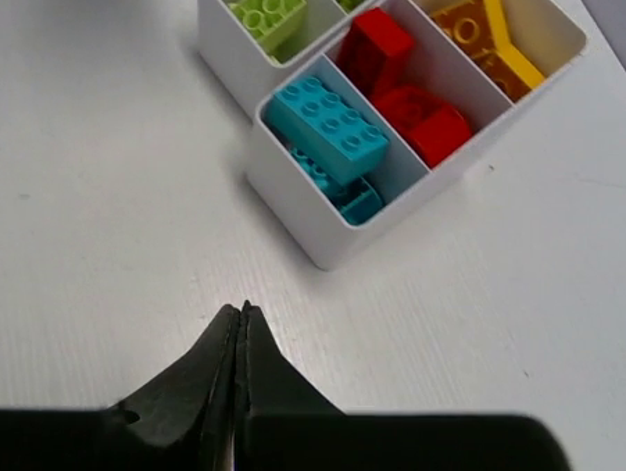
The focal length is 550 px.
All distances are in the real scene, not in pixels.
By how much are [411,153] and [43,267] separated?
0.746 feet

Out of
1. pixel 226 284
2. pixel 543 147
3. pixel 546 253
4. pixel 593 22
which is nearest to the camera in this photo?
pixel 226 284

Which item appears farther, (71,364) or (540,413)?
(540,413)

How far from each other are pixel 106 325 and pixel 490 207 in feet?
0.916

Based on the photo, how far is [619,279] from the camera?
408mm

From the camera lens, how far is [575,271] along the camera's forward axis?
0.402m

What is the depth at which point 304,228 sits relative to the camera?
0.339m

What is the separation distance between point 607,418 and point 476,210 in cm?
16.0

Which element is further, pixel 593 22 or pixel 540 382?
pixel 593 22

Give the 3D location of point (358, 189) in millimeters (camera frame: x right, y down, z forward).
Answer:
(27, -28, 337)

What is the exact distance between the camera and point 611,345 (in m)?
0.385

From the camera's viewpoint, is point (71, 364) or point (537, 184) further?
point (537, 184)

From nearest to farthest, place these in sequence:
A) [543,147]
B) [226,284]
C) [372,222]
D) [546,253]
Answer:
[372,222], [226,284], [546,253], [543,147]

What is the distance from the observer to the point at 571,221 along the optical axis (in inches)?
16.48

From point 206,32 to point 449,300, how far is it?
0.248 metres

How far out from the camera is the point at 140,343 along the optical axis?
1.032 feet

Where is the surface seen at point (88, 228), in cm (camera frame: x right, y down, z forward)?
(-14.3, -0.5, 33.5)

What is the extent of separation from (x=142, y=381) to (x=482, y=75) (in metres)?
0.254

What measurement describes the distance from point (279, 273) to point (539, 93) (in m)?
0.180

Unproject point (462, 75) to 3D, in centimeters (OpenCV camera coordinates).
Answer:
(8.1, -8.7, 30.8)

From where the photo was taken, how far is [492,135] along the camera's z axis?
1.060 feet

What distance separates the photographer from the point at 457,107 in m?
0.320

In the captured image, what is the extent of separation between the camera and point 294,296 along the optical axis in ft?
1.143
